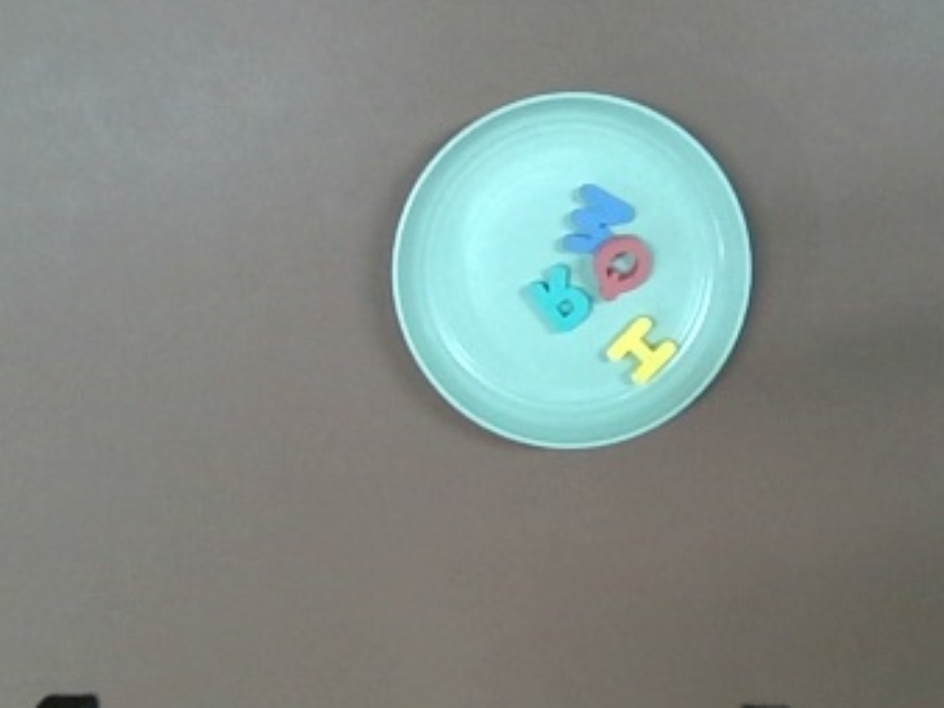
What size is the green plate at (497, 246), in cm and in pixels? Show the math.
Physical size ≈ 20.1 cm
Edge pixels: (444, 397), (698, 143)
Apparent size = sqrt((698 - 444)^2 + (397 - 143)^2) = 359 px
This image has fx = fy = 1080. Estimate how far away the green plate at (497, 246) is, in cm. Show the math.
Depth = focal length * physical size / apparent size = 1080 * 20.1 / 359 = 60.5 cm
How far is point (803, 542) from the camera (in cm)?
65.9
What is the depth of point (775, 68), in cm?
60.5
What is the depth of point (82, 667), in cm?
67.2
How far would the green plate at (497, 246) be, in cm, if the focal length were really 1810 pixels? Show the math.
Depth = focal length * physical size / apparent size = 1810 * 20.1 / 359 = 101.3 cm
